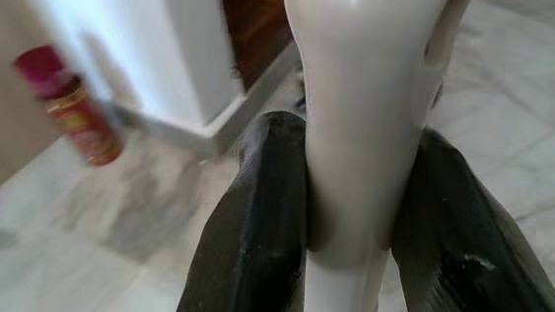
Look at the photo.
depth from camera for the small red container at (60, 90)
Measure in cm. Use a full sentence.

Measured from the camera, the small red container at (60, 90) is 85.9 centimetres away.

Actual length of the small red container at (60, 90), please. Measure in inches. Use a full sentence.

Based on the photo, the length of the small red container at (60, 90) is estimated at 12.6 inches.

